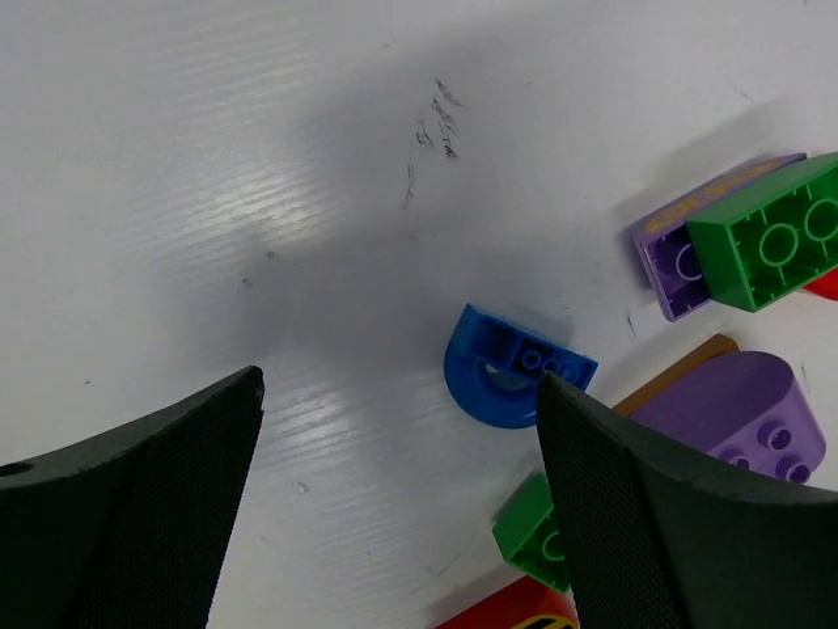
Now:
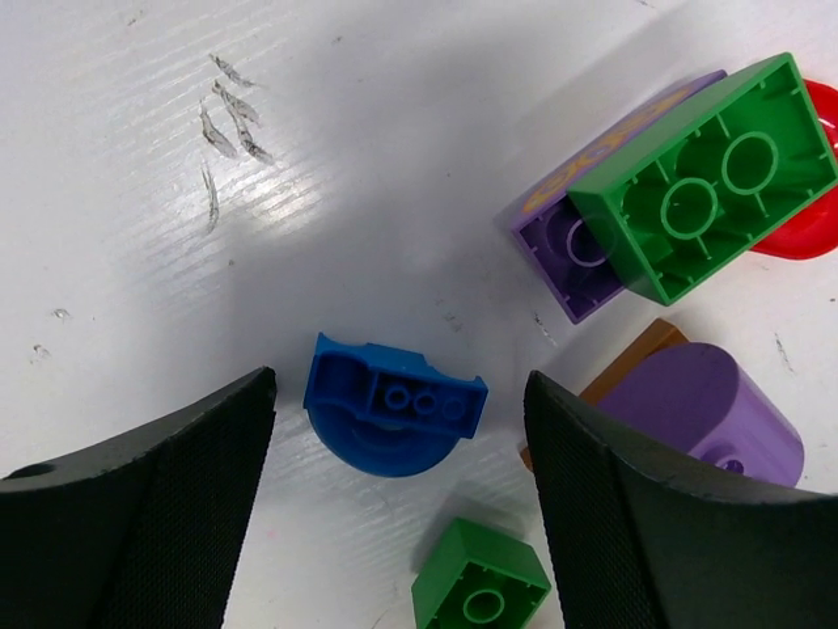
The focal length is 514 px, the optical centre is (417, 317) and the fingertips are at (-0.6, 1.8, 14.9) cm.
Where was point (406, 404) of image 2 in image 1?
[537, 366]
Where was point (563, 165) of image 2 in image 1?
[672, 204]
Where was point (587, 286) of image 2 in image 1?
[678, 296]
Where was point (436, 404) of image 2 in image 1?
[558, 369]
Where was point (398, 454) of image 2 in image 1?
[512, 409]
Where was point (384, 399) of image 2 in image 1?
[521, 359]
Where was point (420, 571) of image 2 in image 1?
[499, 519]
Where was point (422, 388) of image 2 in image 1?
[550, 355]
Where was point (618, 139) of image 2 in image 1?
[722, 190]
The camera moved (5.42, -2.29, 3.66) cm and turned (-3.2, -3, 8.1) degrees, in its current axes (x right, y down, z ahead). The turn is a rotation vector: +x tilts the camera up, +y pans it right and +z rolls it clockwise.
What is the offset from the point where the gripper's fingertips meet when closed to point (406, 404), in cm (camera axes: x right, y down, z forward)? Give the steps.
Match in image 1: (537, 366)
Lens distortion: small
Corrected for the turn = (537, 366) rotated by (3.2, 3, -8.1) degrees = (569, 318)
Shift in x = 569 - 406 = 163 px
Pixels from centre = 569 - 417 = 152 px
Depth = (focal length * move right - pixels from centre * move ahead) / shift = (514 * 5.42 - 152 * 3.66) / 163 = (2785.88 - 556.32) / 163 = 2229.56 / 163 = 13.7 cm
Right of the camera = (x - centre x) * depth / focal length = (406 - 417) * 13.7 / 514 = -0.3 cm
Down from the camera = (y - centre y) * depth / focal length = (404 - 317) * 13.7 / 514 = 2.3 cm
Offset = (right, down, depth) - fingertips = (-0.3, 2.3, 13.7) - (-0.6, 1.8, 14.9) = (0.3, 0.5, -1.2) cm
Between the fingers? yes
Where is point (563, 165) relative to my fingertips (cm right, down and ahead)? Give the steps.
Match in image 1: (672, 204)
Lens distortion: small
Corrected for the turn = (672, 204) rotated by (3.2, 3, -8.1) degrees = (689, 131)
Shift in x = 689 - 563 = 126 px
Pixels from centre = 689 - 417 = 272 px
Depth = (focal length * move right - pixels from centre * move ahead) / shift = (514 * 5.42 - 272 * 3.66) / 126 = (2785.88 - 995.52) / 126 = 1790.36 / 126 = 14.2 cm
Right of the camera = (x - centre x) * depth / focal length = (563 - 417) * 14.2 / 514 = 4.0 cm
Down from the camera = (y - centre y) * depth / focal length = (165 - 317) * 14.2 / 514 = -4.2 cm
Offset = (right, down, depth) - fingertips = (4.0, -4.2, 14.2) - (-0.6, 1.8, 14.9) = (4.6, -6.0, -0.7) cm
Between the fingers? no
